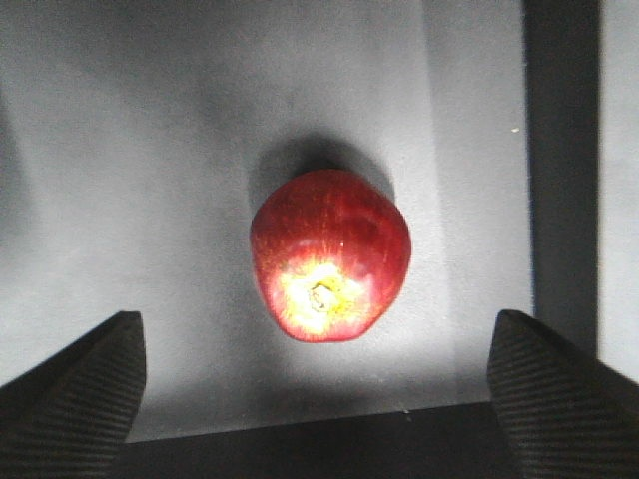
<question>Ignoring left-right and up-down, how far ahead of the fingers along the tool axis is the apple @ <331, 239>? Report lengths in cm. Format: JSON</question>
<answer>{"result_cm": 7.5}</answer>
